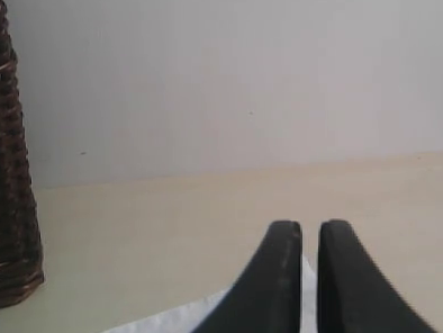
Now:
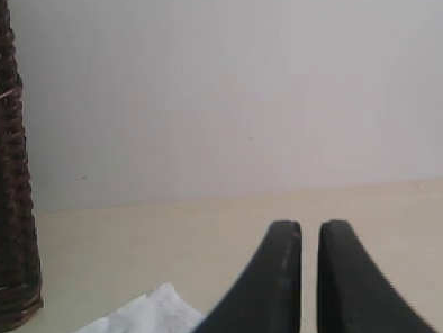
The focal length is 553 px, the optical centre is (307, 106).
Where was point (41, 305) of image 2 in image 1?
[42, 280]
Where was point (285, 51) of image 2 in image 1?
[284, 23]
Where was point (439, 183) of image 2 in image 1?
[440, 156]
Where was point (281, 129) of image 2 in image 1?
[281, 103]
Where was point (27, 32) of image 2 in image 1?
[20, 5]
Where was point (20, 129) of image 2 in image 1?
[16, 105]
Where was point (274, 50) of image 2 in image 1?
[273, 22]
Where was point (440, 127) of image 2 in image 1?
[441, 100]
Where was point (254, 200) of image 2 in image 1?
[255, 175]
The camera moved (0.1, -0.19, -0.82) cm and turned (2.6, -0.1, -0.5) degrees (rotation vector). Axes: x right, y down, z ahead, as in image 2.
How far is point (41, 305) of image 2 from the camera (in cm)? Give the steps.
Match in image 1: (42, 280)
Lens distortion: small
With the camera's turn undone = (42, 280) rotated by (-2.6, 0.1, 0.5) degrees = (37, 305)
Parallax in x = 37 − 41 = -4 px, too small to triangulate
Estimated depth ≈ 50.8 cm
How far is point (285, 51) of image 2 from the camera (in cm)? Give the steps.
Match in image 1: (284, 23)
Lens distortion: small
With the camera's turn undone = (284, 23) rotated by (-2.6, 0.1, 0.5) degrees = (286, 48)
Parallax in y = 48 − 51 = -3 px, too small to triangulate
Estimated depth ≈ 68.5 cm
